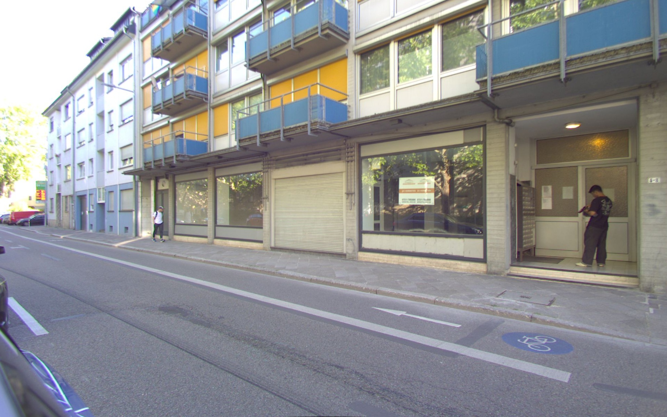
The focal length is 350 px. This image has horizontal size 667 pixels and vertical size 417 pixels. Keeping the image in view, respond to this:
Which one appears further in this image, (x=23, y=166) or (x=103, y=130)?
(x=23, y=166)

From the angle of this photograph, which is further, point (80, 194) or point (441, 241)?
point (80, 194)

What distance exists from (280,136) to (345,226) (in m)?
3.26

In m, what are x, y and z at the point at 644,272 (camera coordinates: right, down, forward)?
(5.80, 1.17, 6.35)

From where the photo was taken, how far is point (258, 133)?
1086 centimetres

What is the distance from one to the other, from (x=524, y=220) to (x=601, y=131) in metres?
2.92

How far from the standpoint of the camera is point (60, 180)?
36.5 m

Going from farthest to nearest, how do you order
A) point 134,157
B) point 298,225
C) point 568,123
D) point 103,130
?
point 103,130
point 134,157
point 298,225
point 568,123

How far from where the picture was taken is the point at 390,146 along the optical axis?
9457 millimetres

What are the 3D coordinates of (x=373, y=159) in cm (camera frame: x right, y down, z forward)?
(134, -137, 1022)

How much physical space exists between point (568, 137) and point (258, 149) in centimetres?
918

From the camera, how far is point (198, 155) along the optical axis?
14520mm

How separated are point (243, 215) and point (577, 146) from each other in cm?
1719

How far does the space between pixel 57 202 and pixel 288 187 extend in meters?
36.2

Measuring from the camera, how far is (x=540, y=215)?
9152mm

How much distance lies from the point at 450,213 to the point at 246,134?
41.4 feet

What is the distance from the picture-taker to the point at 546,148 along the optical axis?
9097 millimetres

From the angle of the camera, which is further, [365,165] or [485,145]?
[365,165]

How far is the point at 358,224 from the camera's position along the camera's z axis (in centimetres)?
1010

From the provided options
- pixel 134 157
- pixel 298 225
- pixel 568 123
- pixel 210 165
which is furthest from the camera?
pixel 134 157

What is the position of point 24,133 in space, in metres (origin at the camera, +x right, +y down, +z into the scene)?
(-65.30, -15.52, 74.57)

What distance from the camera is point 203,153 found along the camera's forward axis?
606 inches

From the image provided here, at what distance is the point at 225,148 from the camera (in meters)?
14.9
